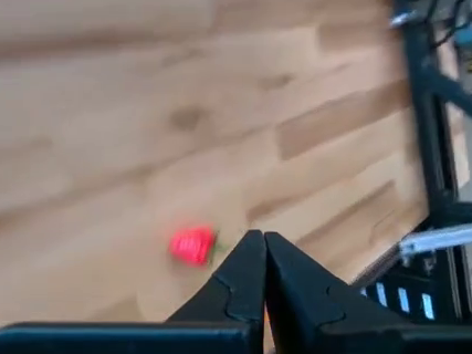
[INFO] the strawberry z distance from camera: 28.5 cm
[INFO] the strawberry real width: 3.3 cm
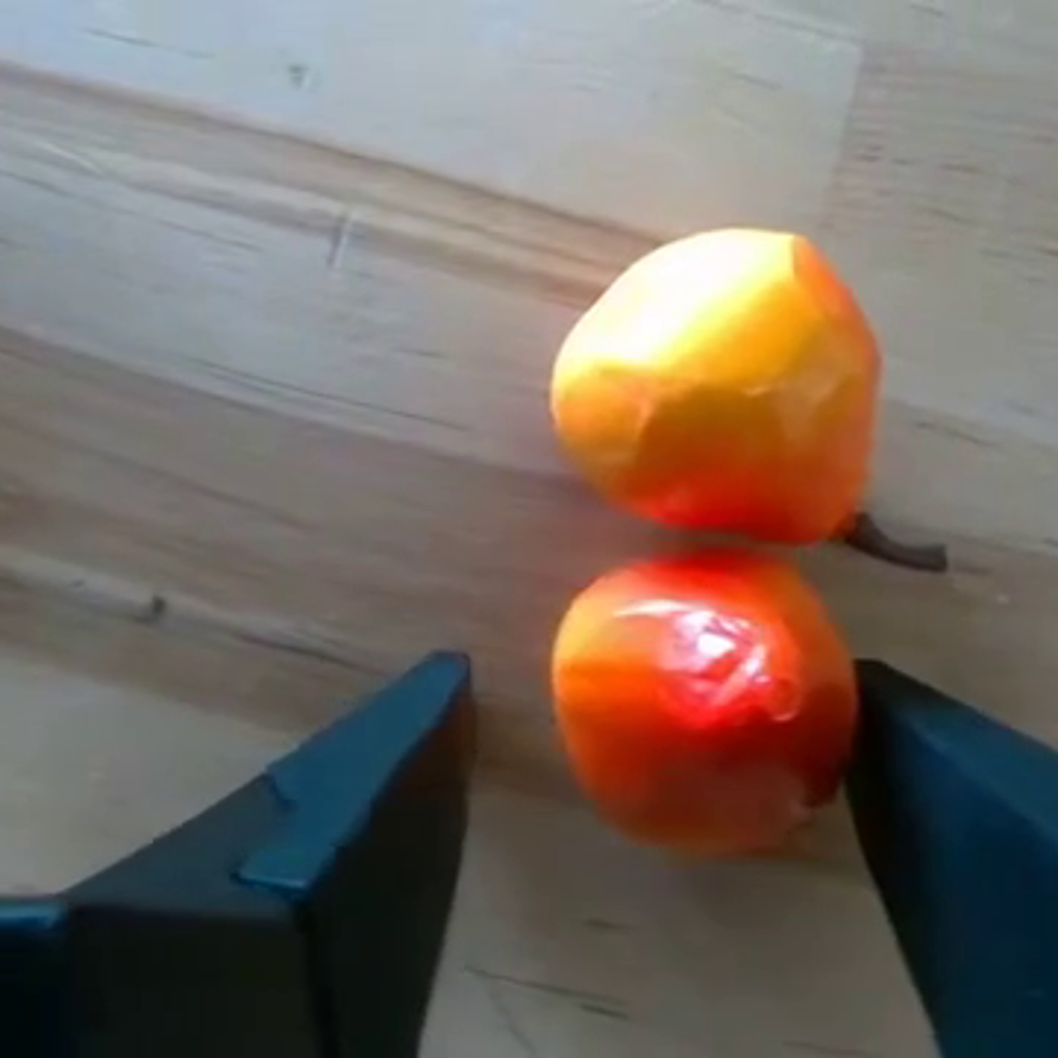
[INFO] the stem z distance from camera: 10.7 cm
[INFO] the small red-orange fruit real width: 2.7 cm
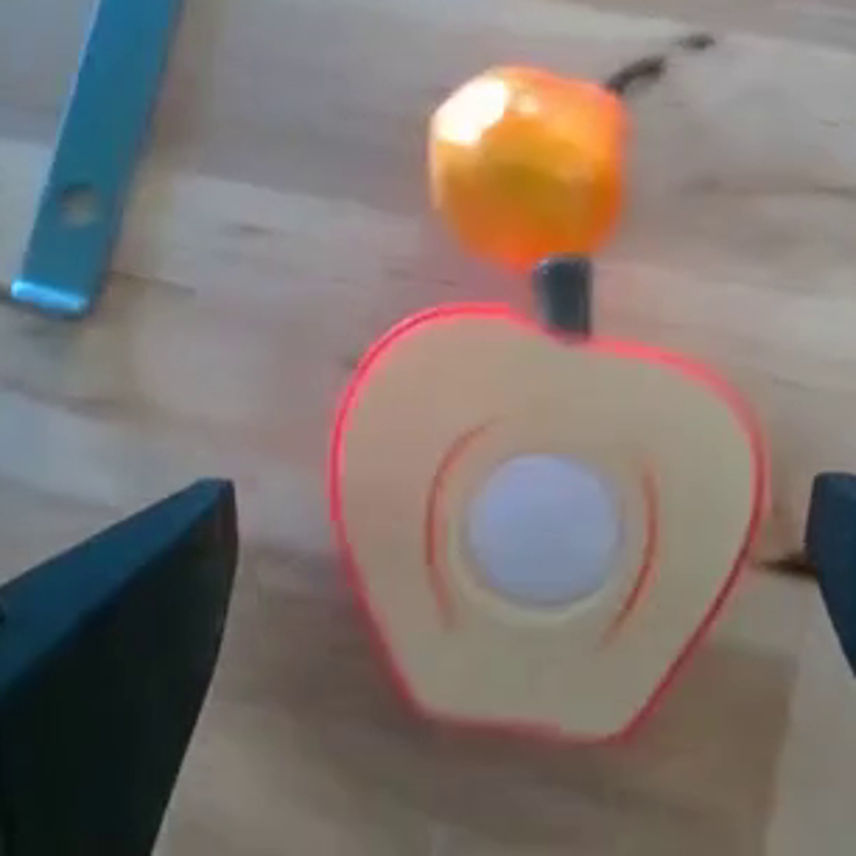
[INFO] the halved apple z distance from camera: 11.6 cm
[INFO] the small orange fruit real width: 2.9 cm
